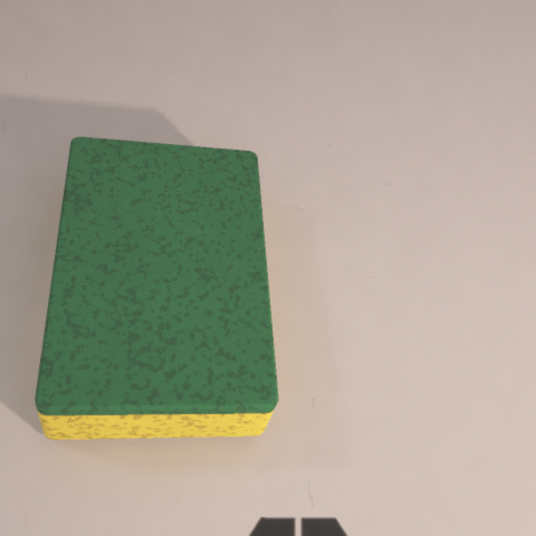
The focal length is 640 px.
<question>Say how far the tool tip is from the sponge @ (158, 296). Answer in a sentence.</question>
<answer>From the end effector fingertips to the sponge @ (158, 296) it is 112 mm.</answer>
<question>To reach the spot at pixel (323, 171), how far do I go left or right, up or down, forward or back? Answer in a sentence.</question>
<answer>For the tool tip to get to the spot at pixel (323, 171), move it 12 mm to the right, 51 mm up and 198 mm forward.</answer>
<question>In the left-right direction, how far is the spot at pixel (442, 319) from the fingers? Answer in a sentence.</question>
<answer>I need to move sideways to line up with the spot at pixel (442, 319), and the move is 60 mm to the right.</answer>
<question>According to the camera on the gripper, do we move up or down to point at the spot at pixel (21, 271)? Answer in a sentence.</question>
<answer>Seen from the hand camera, aiming at the spot at pixel (21, 271) calls for a shift up.</answer>
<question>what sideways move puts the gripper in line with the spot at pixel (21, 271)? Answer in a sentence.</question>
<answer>Taken left-right from the claw, the spot at pixel (21, 271) is located 102 mm to the left.</answer>
